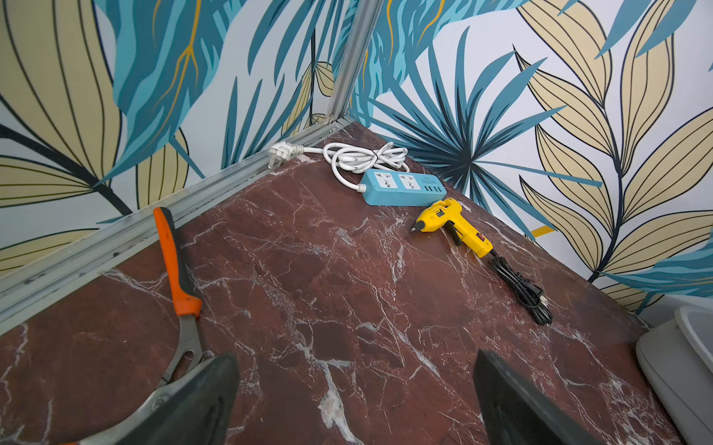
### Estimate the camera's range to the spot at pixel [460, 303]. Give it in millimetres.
346 mm

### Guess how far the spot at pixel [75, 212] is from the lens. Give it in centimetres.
24.8 cm

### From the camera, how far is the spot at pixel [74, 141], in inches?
8.4 in

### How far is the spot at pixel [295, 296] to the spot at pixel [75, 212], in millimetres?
231 mm

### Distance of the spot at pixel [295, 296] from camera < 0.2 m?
no

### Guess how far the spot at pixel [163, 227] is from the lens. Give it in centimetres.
23.2 cm

